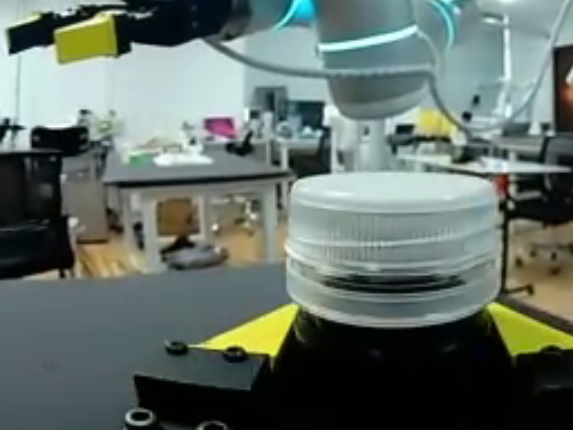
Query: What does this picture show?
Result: A white plastic screw cap is seen close up at a black and yellow gripper, with a robot arm above and a workspace with tables and chairs behind.
Query: How much distance separates the camera from pixel (242, 95)? Round it. Reply in plain English.
Result: Approximately 13 ft.
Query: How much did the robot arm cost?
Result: The photo can't tell that.
Query: Camera-to-pixel (545, 189) range? Round it. Reply in plain English.
Result: Pixel (545, 189) sits about 9 ft away.
Query: Estimate the distance that separates pixel (545, 189) and pixel (211, 316). Round it. Reply in plain English.
Result: That's roughly 9 ft.
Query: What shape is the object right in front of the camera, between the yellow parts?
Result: A short, round cylinder.
Query: Find the depth of pixel (77, 258). Round it. Reply in plain English.
Result: I'd estimate 9 ft.
